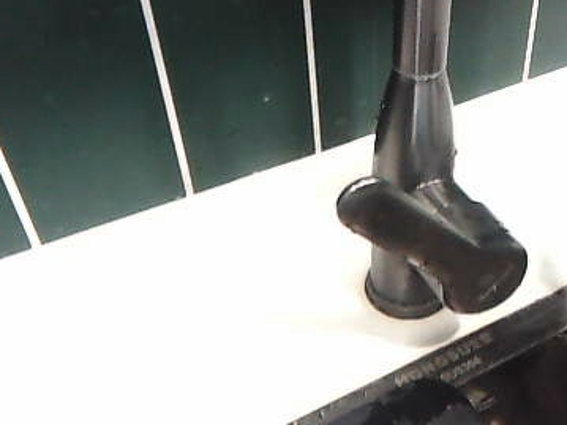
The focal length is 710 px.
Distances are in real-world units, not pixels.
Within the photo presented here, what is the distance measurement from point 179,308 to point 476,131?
213 millimetres

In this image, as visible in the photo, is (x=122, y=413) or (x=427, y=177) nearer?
(x=427, y=177)

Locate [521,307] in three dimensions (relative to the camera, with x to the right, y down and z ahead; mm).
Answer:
(132, 53, 385)

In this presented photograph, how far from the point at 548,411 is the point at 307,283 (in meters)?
0.161

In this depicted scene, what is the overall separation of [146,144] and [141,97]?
2.6 cm

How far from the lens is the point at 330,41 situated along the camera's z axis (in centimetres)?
37.9

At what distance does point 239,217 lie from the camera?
400 millimetres

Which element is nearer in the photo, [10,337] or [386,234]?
[386,234]

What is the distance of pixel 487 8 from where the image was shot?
1.355ft

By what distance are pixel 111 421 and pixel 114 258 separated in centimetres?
8.0

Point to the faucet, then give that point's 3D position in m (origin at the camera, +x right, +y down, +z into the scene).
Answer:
(420, 67), at (0.059, -0.063, 0.303)

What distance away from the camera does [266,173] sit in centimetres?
40.9

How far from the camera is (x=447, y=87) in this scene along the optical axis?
31.6 centimetres

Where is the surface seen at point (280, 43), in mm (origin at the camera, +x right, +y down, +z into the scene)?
(-1, -85, 365)

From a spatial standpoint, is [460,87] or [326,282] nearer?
[326,282]

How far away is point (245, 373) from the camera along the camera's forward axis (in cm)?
37.2

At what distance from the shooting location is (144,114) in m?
0.356

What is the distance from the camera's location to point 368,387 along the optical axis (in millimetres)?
351
